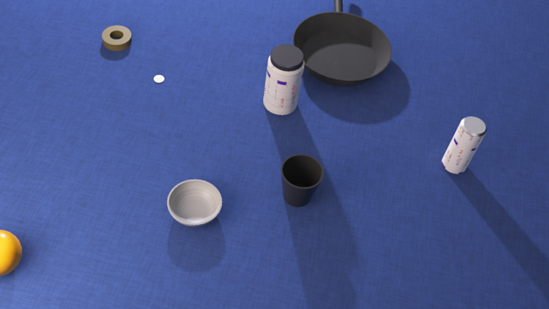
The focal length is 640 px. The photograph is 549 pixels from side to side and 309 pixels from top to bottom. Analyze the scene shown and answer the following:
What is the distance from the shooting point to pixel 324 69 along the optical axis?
1.518m

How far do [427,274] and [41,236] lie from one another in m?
0.728

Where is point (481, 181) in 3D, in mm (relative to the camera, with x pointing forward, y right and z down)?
(1361, 442, 57)

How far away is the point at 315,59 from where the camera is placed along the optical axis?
1536mm

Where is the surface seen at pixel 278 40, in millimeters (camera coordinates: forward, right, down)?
(1573, 10, -282)

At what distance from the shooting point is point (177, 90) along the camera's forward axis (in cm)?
143.6

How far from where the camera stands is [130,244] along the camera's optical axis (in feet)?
3.890

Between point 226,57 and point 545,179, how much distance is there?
2.526 ft

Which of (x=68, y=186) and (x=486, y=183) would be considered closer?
(x=68, y=186)

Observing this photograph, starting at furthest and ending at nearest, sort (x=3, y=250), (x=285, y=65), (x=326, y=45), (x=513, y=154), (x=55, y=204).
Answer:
(x=326, y=45), (x=513, y=154), (x=285, y=65), (x=55, y=204), (x=3, y=250)

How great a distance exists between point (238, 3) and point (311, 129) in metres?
0.449

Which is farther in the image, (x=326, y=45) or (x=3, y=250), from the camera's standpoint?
(x=326, y=45)

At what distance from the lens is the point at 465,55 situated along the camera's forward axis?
1605mm

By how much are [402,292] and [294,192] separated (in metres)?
0.273

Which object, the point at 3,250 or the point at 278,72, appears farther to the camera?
the point at 278,72

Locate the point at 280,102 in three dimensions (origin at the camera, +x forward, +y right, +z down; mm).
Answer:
(1381, 13, -114)

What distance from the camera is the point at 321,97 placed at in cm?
146.6

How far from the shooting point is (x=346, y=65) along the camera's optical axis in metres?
1.534

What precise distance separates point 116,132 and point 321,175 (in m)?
0.449

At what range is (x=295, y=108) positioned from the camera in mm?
1423

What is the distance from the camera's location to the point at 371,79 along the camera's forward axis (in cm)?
151.9

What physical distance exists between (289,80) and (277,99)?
6.4cm

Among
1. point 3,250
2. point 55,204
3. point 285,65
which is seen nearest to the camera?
point 3,250
